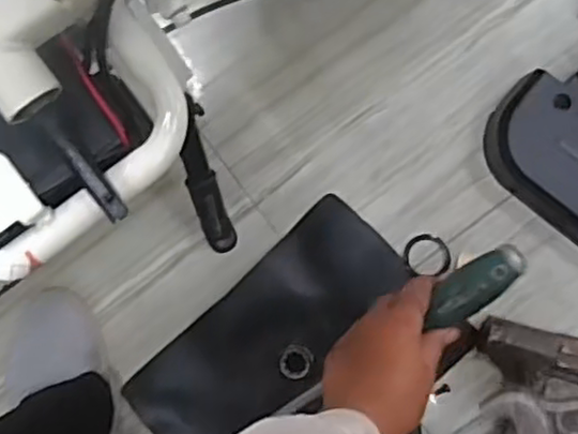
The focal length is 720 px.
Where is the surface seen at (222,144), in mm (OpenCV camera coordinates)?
(-67, -73, 717)

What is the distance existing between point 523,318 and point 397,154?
0.649ft

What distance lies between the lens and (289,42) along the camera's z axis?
70.3 centimetres

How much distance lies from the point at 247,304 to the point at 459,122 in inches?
10.69

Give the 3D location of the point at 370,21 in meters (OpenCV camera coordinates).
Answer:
(0.080, -0.191, 0.709)

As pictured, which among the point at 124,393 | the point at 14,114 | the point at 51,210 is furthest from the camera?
the point at 124,393

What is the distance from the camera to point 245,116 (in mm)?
713

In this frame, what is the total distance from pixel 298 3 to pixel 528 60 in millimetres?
228

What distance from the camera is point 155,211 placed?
2.357 ft

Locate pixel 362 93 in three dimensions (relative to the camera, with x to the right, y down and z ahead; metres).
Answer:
(0.072, -0.122, 0.716)

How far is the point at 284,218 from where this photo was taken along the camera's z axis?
2.347 ft

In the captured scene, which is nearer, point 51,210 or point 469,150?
point 51,210

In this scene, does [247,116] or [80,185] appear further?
[247,116]

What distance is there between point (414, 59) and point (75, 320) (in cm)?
42.3

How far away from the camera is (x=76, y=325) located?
708mm

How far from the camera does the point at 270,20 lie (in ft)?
2.28

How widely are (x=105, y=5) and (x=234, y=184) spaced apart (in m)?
0.30

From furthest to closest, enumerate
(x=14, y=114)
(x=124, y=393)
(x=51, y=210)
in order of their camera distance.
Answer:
1. (x=124, y=393)
2. (x=51, y=210)
3. (x=14, y=114)

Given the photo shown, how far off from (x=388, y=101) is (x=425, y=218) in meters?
0.12

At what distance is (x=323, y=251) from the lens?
0.71 m

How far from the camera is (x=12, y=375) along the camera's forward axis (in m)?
0.70

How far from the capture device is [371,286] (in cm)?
70.3
